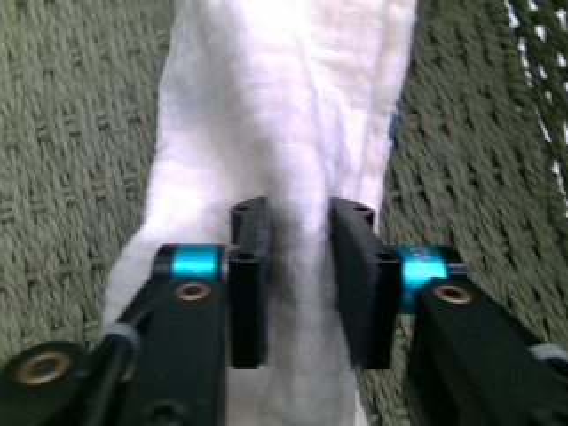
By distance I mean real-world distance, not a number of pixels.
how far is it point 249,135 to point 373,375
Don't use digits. eight centimetres
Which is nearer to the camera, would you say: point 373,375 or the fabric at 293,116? the fabric at 293,116
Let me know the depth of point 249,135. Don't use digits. ten centimetres
